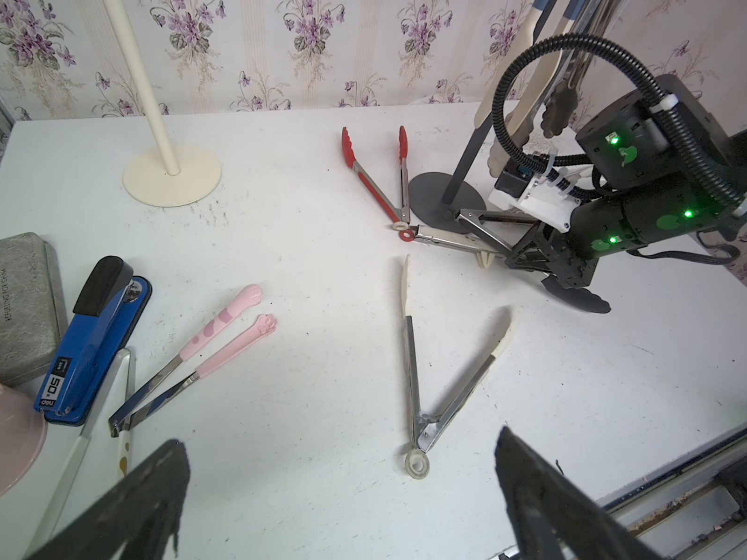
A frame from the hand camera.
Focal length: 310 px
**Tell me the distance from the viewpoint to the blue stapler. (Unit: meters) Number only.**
0.301

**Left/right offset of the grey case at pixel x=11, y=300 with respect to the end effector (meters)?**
left 0.334

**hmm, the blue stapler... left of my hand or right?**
left

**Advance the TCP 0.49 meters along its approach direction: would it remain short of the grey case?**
No

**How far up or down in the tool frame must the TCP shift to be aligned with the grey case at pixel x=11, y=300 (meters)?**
down 0.075

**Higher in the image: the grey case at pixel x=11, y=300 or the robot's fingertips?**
The grey case at pixel x=11, y=300

